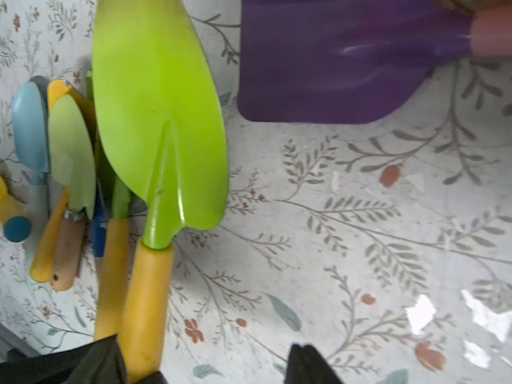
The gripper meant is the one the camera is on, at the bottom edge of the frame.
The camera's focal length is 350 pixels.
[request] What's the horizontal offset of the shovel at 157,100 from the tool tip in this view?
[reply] Left: 2.2 centimetres
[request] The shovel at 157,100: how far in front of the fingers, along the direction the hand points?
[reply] 7.8 centimetres
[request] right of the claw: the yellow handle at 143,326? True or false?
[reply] False
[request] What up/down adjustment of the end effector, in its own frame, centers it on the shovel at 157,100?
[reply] Up: 4.4 centimetres
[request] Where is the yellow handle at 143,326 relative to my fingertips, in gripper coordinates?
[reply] Left: 3.2 centimetres, down: 5.7 centimetres, forward: 5.8 centimetres
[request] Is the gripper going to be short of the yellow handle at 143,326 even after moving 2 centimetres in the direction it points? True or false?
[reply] True
